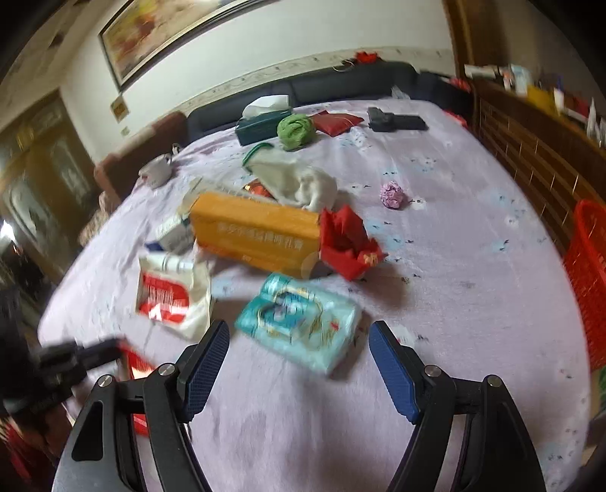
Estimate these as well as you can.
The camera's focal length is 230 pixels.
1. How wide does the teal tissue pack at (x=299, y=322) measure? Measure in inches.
2.1 in
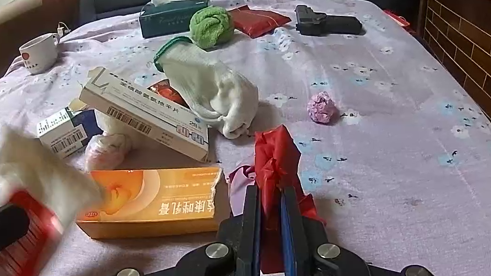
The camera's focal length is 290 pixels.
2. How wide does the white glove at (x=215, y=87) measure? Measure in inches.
1.9 in
